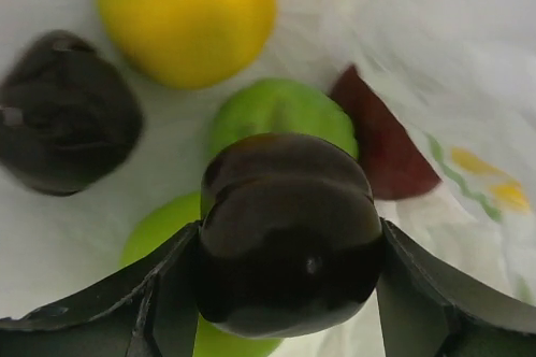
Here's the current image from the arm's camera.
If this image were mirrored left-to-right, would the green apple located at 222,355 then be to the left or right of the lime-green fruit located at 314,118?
right
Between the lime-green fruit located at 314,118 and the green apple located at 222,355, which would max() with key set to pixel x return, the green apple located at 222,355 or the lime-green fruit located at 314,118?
the lime-green fruit
